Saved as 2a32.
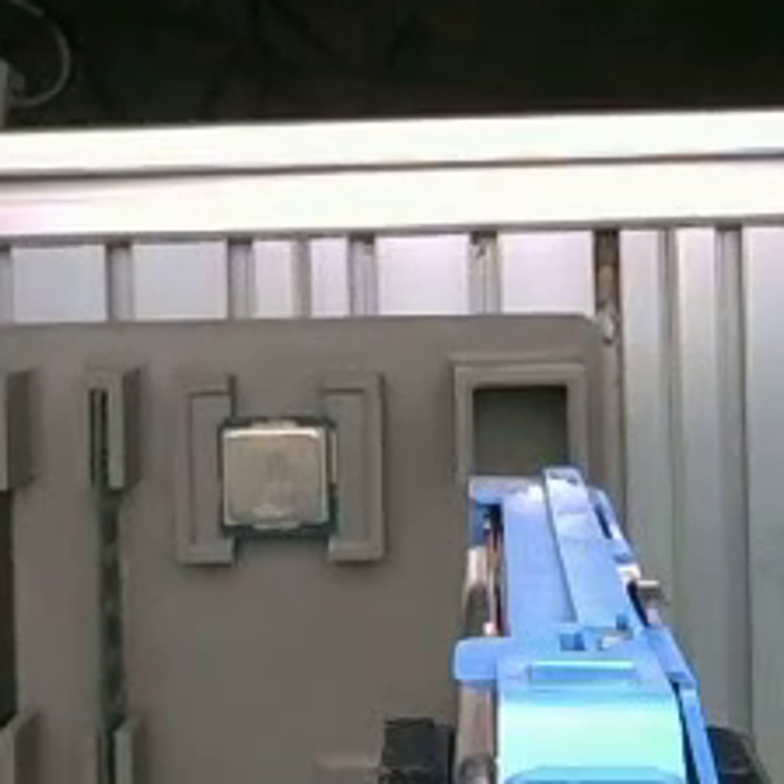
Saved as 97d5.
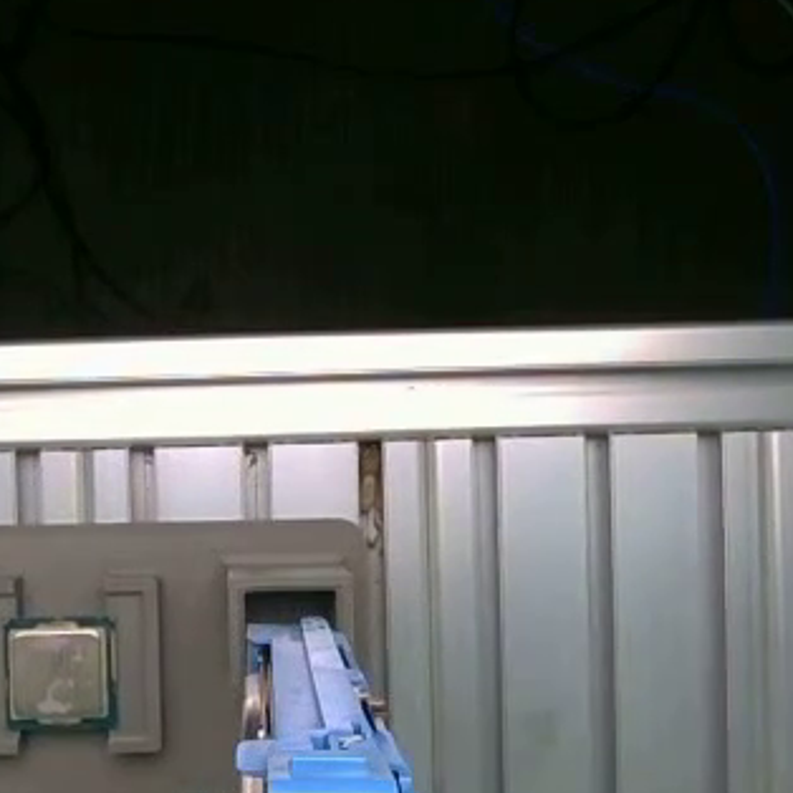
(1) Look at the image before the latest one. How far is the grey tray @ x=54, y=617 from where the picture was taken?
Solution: 44.3 centimetres
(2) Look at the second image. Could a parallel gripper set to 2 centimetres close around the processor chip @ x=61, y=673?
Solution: No
